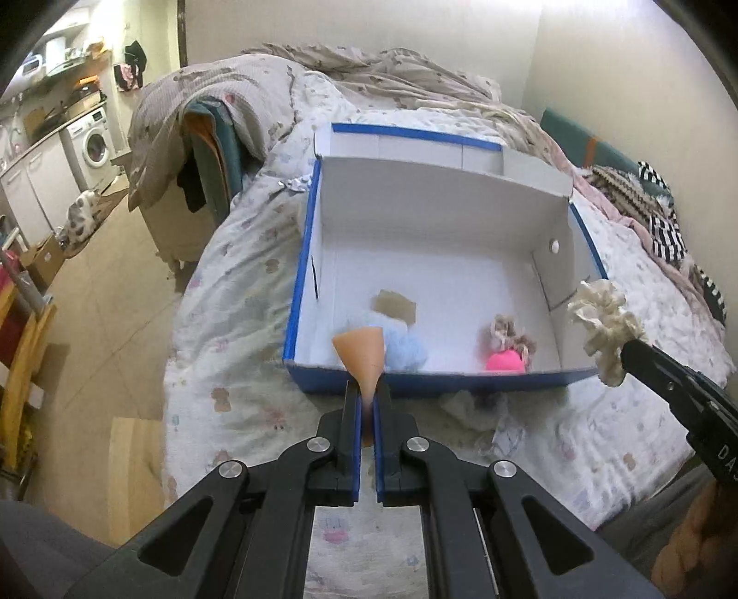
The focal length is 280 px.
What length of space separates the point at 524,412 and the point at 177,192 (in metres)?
0.950

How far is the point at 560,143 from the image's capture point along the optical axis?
3.385 feet

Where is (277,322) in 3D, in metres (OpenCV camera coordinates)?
(-0.104, 0.010, 0.324)

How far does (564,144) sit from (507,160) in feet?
3.578

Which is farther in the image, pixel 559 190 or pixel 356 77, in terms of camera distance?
pixel 356 77

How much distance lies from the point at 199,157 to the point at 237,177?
0.100m

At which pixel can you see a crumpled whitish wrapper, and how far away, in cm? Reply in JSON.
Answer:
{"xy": [466, 406], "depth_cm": 25.9}

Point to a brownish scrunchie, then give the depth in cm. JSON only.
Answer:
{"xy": [512, 337], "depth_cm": 30.8}

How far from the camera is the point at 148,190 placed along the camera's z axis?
474 millimetres

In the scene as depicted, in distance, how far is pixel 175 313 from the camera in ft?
2.907

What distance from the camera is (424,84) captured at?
1.031 metres

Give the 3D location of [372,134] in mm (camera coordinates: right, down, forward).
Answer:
(13, -329, 447)

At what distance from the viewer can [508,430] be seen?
0.846ft

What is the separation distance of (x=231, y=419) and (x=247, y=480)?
8.46 inches

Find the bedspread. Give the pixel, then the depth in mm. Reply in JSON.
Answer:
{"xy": [240, 323], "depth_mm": 320}

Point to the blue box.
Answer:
[429, 376]

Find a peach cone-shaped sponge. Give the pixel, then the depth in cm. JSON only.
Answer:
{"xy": [362, 353], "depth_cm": 11.8}

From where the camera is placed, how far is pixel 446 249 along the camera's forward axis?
1.241ft

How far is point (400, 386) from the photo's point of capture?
230mm

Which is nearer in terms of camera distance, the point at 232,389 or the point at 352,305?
the point at 232,389

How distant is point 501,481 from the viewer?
6.0cm

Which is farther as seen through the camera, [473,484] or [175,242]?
[175,242]
